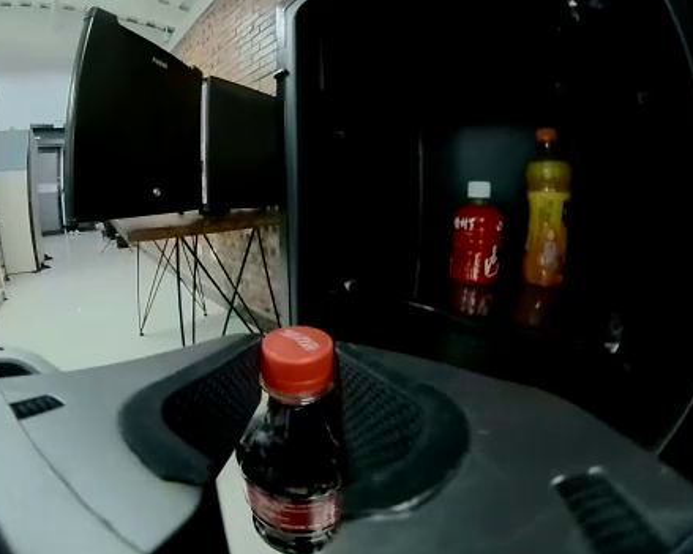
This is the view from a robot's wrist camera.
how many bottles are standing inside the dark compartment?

there are two bottles in there.

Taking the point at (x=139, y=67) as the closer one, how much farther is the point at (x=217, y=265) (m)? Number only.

1.298

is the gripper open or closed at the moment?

closed around a bottle

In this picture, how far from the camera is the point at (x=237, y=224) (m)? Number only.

0.602

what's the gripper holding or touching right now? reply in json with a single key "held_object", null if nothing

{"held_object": "small bottle of dark liquid with a red cap"}

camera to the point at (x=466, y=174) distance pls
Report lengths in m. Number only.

0.395

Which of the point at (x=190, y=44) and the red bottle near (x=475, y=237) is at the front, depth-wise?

red bottle near (x=475, y=237)

